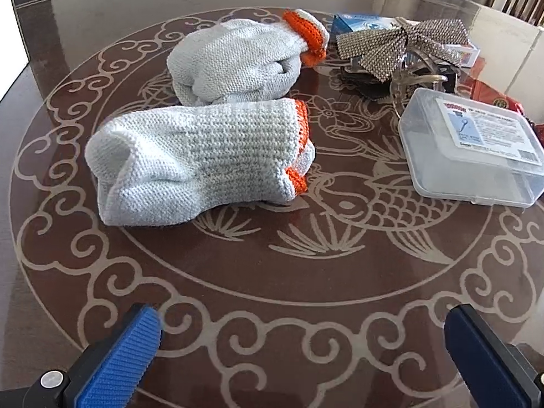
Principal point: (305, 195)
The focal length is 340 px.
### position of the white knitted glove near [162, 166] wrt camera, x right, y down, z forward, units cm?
(-5.3, -1.7, 12.6)

